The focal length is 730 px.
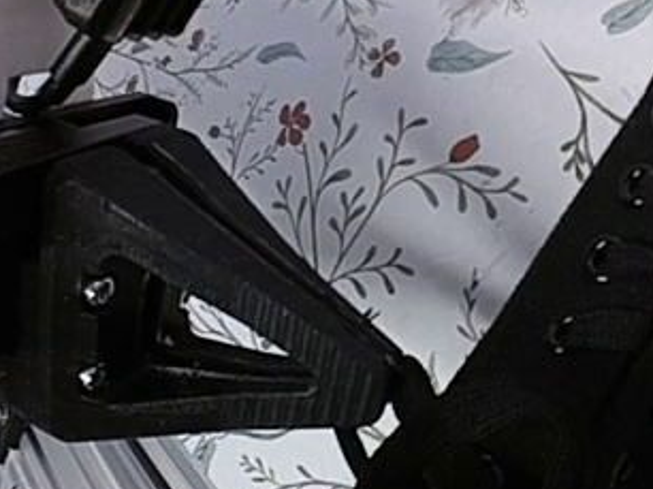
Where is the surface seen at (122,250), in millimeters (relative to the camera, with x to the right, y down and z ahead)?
(-40, 1, 140)

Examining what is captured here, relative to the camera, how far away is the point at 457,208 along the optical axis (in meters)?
0.217

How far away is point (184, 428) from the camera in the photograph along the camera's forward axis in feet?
0.509

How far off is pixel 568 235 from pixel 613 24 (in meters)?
0.082

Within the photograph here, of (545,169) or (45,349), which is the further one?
(545,169)

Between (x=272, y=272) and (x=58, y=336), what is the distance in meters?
0.048

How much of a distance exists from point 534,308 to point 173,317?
8.6 centimetres

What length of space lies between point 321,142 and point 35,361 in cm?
14.4

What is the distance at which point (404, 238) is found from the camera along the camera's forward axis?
0.228 m

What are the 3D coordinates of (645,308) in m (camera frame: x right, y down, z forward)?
(0.058, 0.012, 0.124)

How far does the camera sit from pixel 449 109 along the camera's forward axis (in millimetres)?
226

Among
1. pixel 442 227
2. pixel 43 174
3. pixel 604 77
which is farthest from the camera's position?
pixel 442 227

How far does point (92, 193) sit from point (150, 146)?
2.5cm

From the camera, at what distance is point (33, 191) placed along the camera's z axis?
133mm

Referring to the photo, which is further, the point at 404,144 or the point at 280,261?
the point at 404,144

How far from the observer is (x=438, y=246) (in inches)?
8.61

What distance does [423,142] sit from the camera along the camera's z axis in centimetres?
23.1

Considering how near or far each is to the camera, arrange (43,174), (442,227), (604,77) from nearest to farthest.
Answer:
(43,174) < (604,77) < (442,227)

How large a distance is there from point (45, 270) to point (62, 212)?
13mm

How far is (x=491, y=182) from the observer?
8.26 inches

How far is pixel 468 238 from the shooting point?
0.694ft

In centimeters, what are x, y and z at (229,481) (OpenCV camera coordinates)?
(-3.8, 8.8, 26.3)

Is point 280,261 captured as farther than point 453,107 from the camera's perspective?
No
